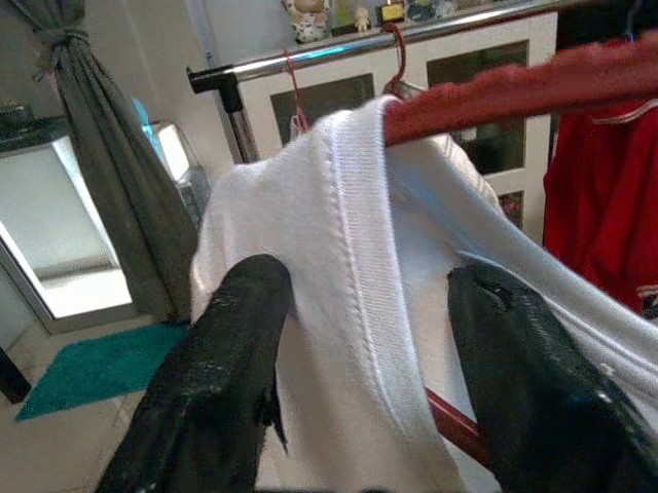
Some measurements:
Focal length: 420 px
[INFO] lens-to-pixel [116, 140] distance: 1.09 m
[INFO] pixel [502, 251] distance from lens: 0.09 m
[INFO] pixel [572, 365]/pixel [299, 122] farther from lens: Pixel [299, 122]
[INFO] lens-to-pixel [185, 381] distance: 0.06 m
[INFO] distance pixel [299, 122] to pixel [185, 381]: 0.53 m
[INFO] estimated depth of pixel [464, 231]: 0.09 m
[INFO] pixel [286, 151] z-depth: 0.09 m
